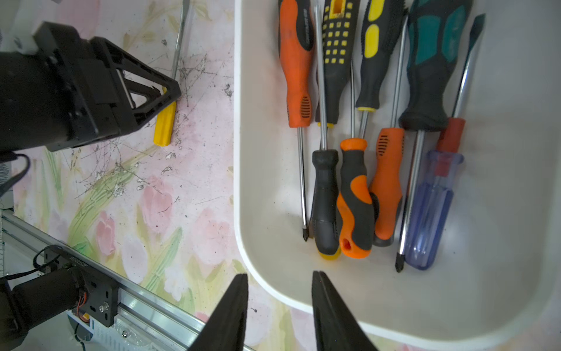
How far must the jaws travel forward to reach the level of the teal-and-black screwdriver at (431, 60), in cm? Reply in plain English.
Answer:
The axial distance from the jaws to the teal-and-black screwdriver at (431, 60) is 7.9 cm.
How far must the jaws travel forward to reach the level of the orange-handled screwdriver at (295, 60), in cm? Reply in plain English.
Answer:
The axial distance from the jaws to the orange-handled screwdriver at (295, 60) is 11.4 cm.
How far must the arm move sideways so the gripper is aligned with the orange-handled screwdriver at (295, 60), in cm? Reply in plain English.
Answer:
The off-center distance of the orange-handled screwdriver at (295, 60) from the gripper centerline is 1.3 cm right.
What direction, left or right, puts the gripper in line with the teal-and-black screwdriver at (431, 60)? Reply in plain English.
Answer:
With respect to the fingers, the teal-and-black screwdriver at (431, 60) is located on the right.
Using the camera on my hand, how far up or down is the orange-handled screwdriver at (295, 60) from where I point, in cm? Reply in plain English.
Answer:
To line the gripper up with the orange-handled screwdriver at (295, 60) in its own frame, it must move 9.1 cm up.
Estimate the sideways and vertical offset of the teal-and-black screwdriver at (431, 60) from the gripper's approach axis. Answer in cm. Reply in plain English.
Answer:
In the gripper's frame, pointing the fingers straight at the teal-and-black screwdriver at (431, 60) calls for a shift of 9.7 cm right and 9.1 cm up.
